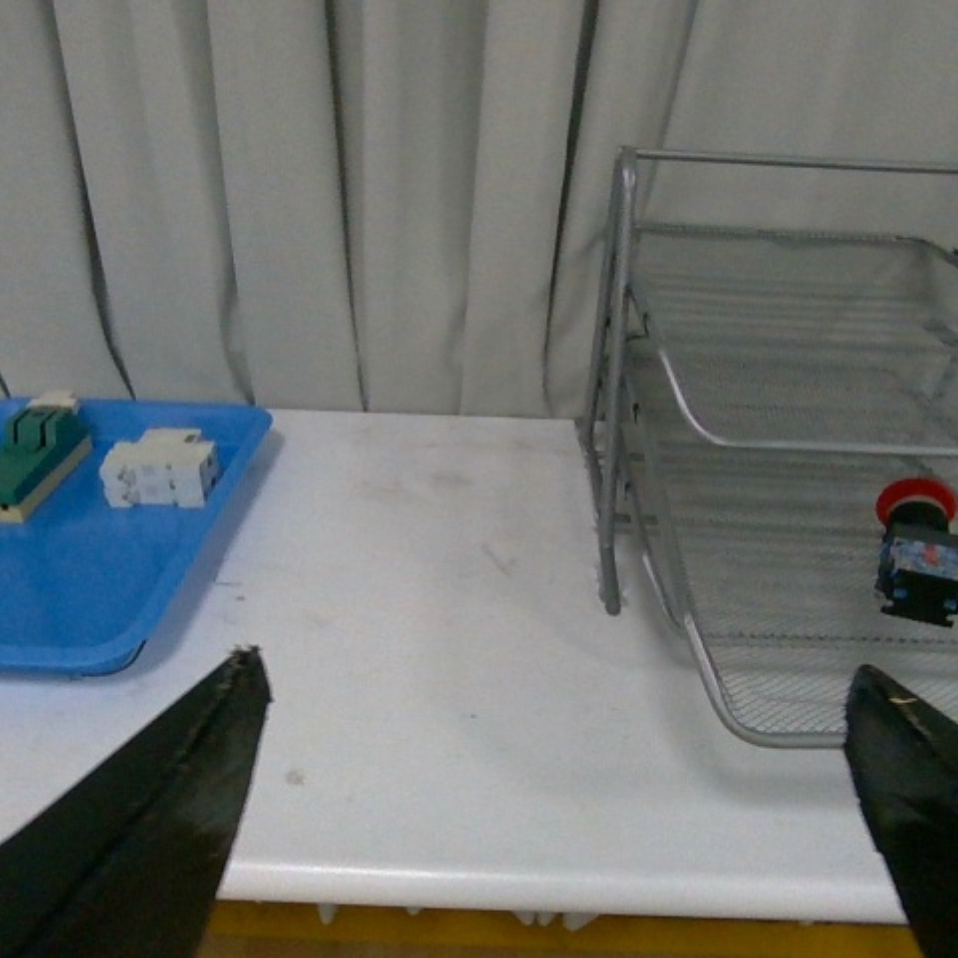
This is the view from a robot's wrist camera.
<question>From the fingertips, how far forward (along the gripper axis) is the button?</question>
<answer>23.1 cm</answer>
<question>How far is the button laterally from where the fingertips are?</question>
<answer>20.7 cm to the right</answer>
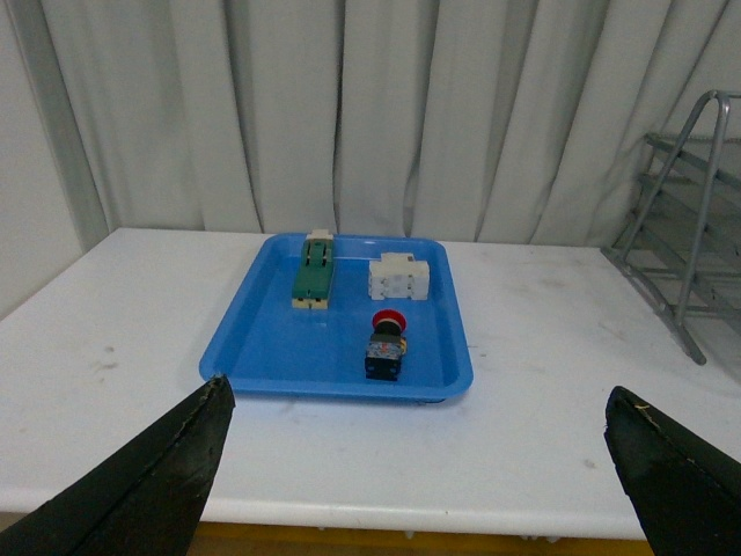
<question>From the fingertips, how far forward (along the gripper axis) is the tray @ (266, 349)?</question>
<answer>33.0 cm</answer>
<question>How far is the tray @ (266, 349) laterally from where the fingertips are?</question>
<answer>12.2 cm to the left</answer>
